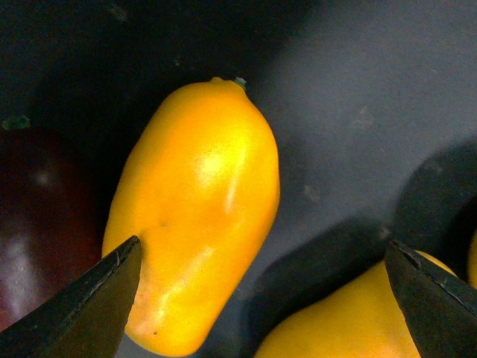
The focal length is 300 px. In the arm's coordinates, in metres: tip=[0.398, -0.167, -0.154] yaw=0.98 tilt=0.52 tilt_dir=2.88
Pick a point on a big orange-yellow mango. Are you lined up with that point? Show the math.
Big orange-yellow mango: at (197, 194)
Spot straight below the gripper: (263, 245)
Gap right in the picture ≈ -0.021 m
Gap up in the picture ≈ 0.019 m
Picture right, in the arm's axes = (cos(yaw), sin(yaw)) = (cos(0.98), sin(0.98)) = (0.557, 0.830)
Picture up, in the arm's axes = (-sin(yaw), cos(yaw)) = (-0.830, 0.557)
Move = gap right × picture right + gap up × picture up = -0.021 × (0.557, 0.830) + 0.019 × (-0.830, 0.557) = (-0.027, -0.007) m
Target = tip + move = (0.398, -0.167) + (-0.027, -0.007) = (0.371, -0.174) m
Length of the move = √((-0.027)² + (-0.007)²) = 0.028 m
Lined up (within 0.02 m)? 0.028 ≥ 0.02, so no
